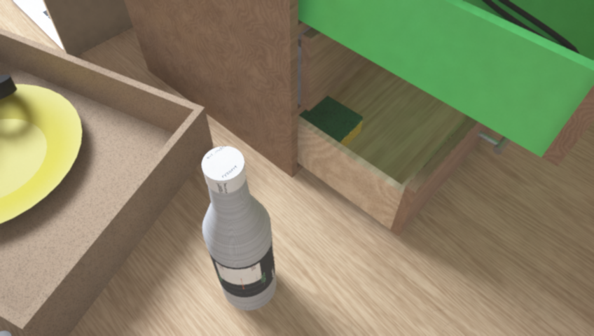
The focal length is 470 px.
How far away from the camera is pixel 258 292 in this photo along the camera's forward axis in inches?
18.49

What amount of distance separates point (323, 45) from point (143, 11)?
0.914 ft

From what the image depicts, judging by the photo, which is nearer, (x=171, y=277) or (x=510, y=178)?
(x=171, y=277)

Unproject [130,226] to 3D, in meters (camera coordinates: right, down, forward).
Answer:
(-0.186, 0.065, 0.519)

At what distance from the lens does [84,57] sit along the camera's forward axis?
73.6cm

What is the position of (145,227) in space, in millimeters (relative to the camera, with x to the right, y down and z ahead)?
(-179, 71, 550)

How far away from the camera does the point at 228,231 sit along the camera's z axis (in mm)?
374

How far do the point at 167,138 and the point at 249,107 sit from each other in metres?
0.15

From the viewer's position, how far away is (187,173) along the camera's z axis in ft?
1.96

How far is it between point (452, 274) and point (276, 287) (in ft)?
0.66

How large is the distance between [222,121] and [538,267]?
43.4 cm

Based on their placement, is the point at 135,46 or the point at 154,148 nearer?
the point at 154,148

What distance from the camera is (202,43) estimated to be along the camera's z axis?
1.779ft

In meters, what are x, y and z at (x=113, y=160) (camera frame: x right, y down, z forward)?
(-0.243, -0.010, 0.615)

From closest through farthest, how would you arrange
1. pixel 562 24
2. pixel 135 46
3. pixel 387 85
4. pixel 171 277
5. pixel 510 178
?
pixel 562 24, pixel 171 277, pixel 510 178, pixel 387 85, pixel 135 46

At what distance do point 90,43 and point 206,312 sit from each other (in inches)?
18.97

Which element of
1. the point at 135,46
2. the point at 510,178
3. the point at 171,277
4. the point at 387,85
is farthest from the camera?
the point at 135,46

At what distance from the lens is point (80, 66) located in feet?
2.03

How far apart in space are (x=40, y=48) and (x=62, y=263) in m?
0.30

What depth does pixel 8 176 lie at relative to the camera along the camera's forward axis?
59.6 centimetres

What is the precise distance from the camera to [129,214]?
508 millimetres

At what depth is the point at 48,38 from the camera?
0.75 m
